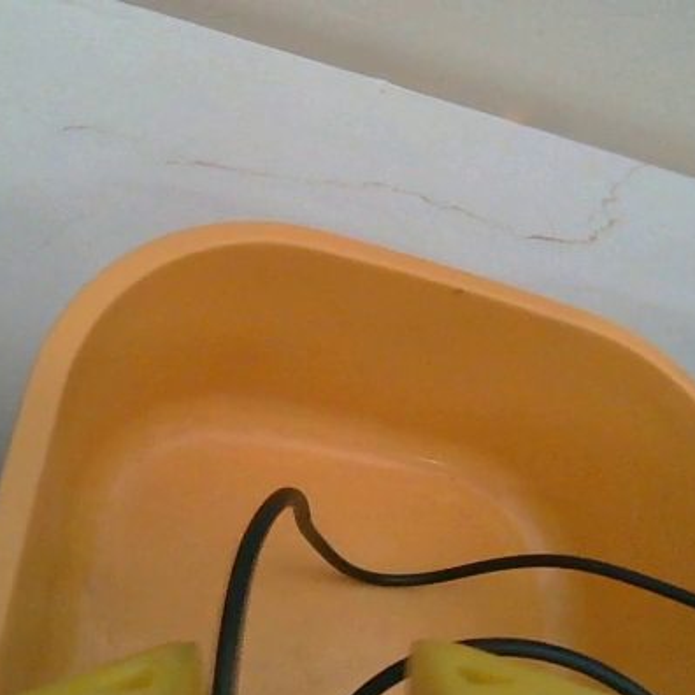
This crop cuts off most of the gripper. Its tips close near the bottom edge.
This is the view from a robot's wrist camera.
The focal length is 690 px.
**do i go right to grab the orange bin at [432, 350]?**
Yes

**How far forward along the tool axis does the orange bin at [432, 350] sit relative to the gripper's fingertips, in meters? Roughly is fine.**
0.09 meters or so.

